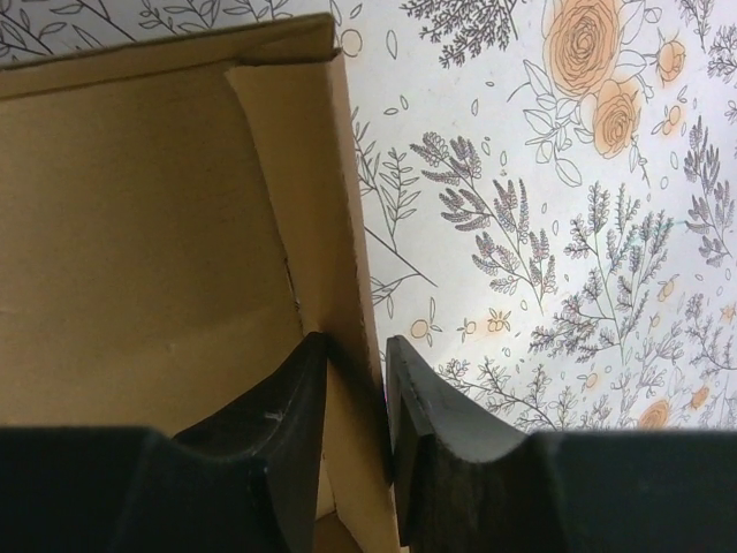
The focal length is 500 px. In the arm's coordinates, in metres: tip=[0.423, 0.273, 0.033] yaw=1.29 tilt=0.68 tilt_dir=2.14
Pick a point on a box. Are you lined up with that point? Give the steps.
Box: at (115, 239)
Where the gripper would land if lowered straight down: (317, 307)
Gap right in the picture ≈ -0.059 m
Gap up in the picture ≈ 0.037 m
Picture right, in the arm's axes = (cos(yaw), sin(yaw)) = (cos(1.29), sin(1.29)) = (0.277, 0.961)
Picture up, in the arm's axes = (-sin(yaw), cos(yaw)) = (-0.961, 0.277)
Move = gap right · picture right + gap up · picture up = -0.059 · (0.277, 0.961) + 0.037 · (-0.961, 0.277) = (-0.052, -0.046) m
Target = tip + move = (0.423, 0.273) + (-0.052, -0.046) = (0.371, 0.227) m
Distance to move = √((-0.052)² + (-0.046)²) = 0.069 m
Lined up (within 0.02 m)? 0.069 ≥ 0.02, so no
